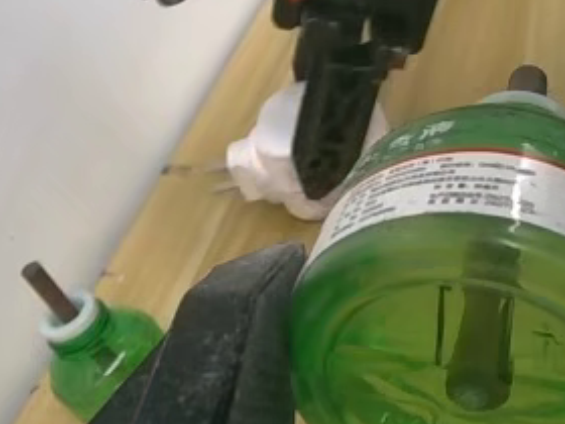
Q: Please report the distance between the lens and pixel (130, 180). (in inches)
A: 16.7 inches
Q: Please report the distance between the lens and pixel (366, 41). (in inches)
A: 11.1 inches
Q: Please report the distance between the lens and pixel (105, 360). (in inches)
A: 11.6 inches
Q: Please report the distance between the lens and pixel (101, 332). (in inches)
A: 11.6 inches
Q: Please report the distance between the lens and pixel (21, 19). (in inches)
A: 14.5 inches
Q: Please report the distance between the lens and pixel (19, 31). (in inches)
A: 14.5 inches
